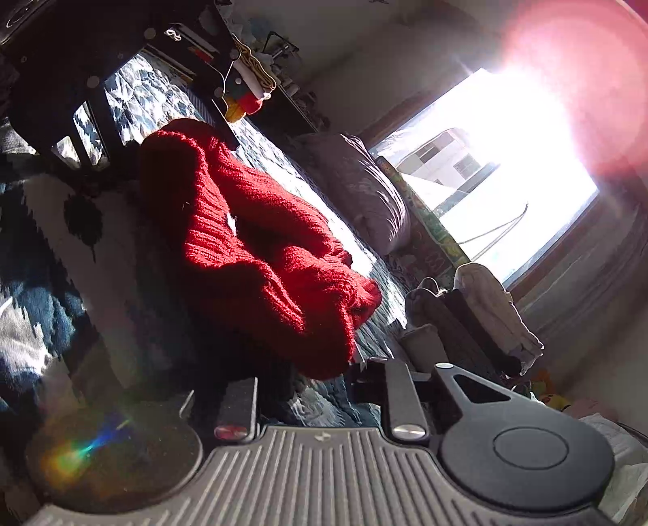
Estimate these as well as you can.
The estimated depth of point <521, 331> from the camera is forty-six centimetres.
The estimated depth of point <476, 225> from the camera is one hundred seventy-one centimetres.
The estimated depth of point <463, 86> from the camera is one hundred seventy-seven centimetres.
